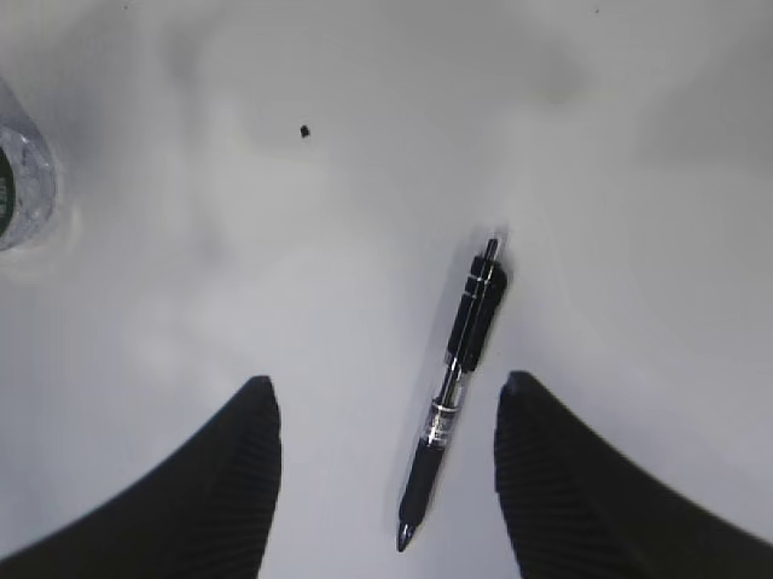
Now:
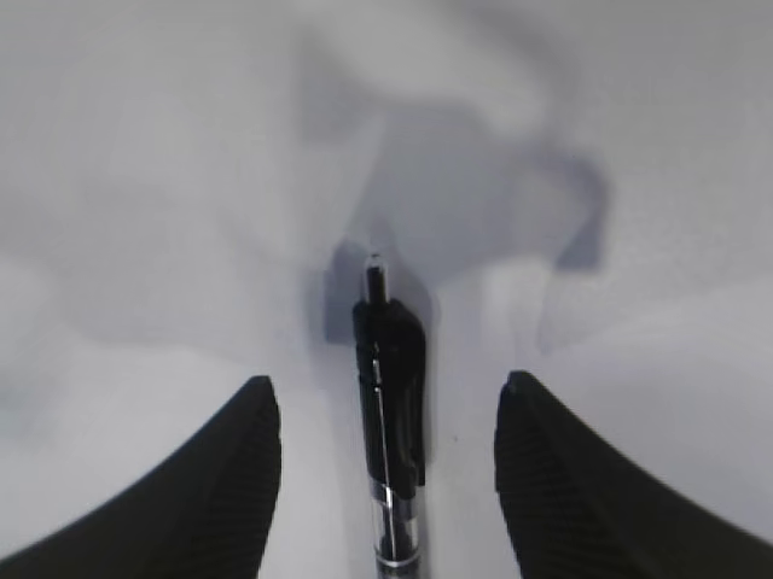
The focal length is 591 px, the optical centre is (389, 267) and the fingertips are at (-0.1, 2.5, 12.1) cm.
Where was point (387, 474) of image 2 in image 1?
[458, 351]
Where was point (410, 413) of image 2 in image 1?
[481, 324]
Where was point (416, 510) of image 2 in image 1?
[464, 383]
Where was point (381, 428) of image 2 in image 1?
[465, 323]
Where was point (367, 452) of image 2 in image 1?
[451, 335]
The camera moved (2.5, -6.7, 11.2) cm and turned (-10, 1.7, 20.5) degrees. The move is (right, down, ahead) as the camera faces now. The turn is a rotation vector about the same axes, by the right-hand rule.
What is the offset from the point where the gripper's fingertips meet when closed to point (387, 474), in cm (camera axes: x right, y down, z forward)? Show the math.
In image 1: (458, 351)
Lens distortion: small
Without the rotation = (458, 351) rotated by (10, -1.7, -20.5) degrees = (447, 223)
Disparity in y = 223 - 474 = -251 px
Pixels from centre = 223 - 267 = -44 px
Depth = (focal length * move down - pixels from centre * move ahead) / disparity = (591 * (-6.7) - (-44) * 11.2) / (-251) = (-3959.7 - (-492.8)) / (-251) = -3466.9 / (-251) = 13.8 cm
Right of the camera = (x - centre x) * depth / focal length = (387 - 389) * 13.8 / 591 = 0.0 cm
Down from the camera = (y - centre y) * depth / focal length = (474 - 267) * 13.8 / 591 = 4.8 cm
From the fingertips = (right, down, depth) - fingertips = (0.0, 4.8, 13.8) - (-0.1, 2.5, 12.1) = (0.1, 2.3, 1.7) cm
Would the fingertips close on that exact spot? no
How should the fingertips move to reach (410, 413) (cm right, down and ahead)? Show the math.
In image 1: (481, 324)
Lens distortion: small
Without the rotation = (481, 324) rotated by (10, -1.7, -20.5) degrees = (459, 190)
Disparity in y = 190 - 413 = -223 px
Pixels from centre = 190 - 267 = -77 px
Depth = (focal length * move down - pixels from centre * move ahead) / disparity = (591 * (-6.7) - (-77) * 11.2) / (-223) = (-3959.7 - (-862.4)) / (-223) = -3097.3 / (-223) = 13.9 cm
Right of the camera = (x - centre x) * depth / focal length = (410 - 389) * 13.9 / 591 = 0.5 cm
Down from the camera = (y - centre y) * depth / focal length = (413 - 267) * 13.9 / 591 = 3.4 cm
From the fingertips = (right, down, depth) - fingertips = (0.5, 3.4, 13.9) - (-0.1, 2.5, 12.1) = (0.6, 0.9, 1.8) cm
Would the fingertips close on that exact spot? maybe
